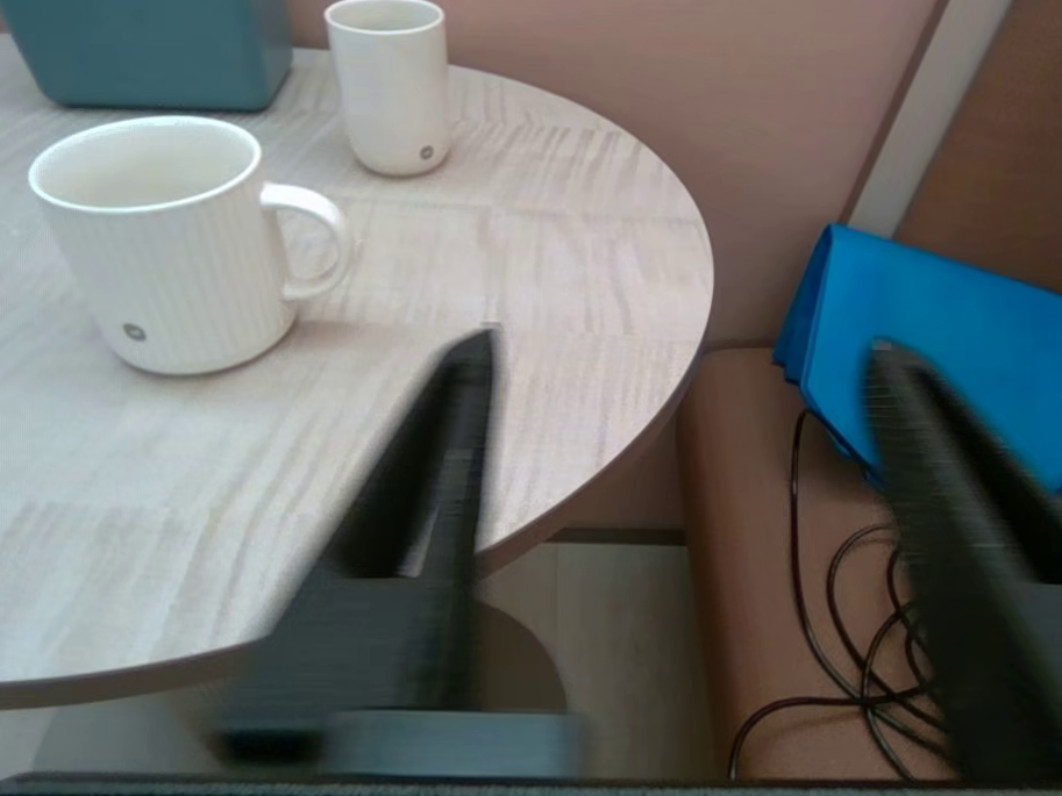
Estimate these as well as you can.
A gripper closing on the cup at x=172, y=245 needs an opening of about 9.8 cm.
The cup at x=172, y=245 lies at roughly 31.0 cm from the camera.
